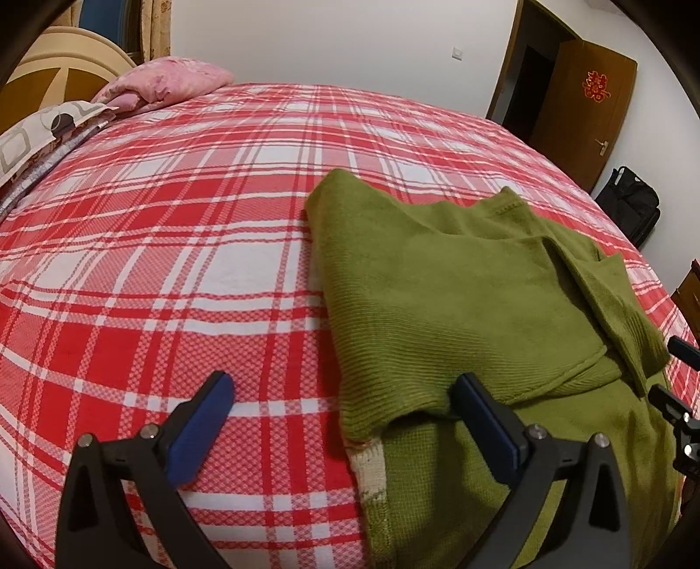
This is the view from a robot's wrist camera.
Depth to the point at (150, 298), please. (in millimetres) 120 millimetres
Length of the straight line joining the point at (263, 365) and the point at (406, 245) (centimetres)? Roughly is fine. 10 centimetres
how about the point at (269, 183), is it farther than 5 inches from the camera Yes
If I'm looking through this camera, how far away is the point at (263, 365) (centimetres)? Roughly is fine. 11 centimetres
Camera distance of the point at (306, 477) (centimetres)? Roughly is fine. 8 centimetres
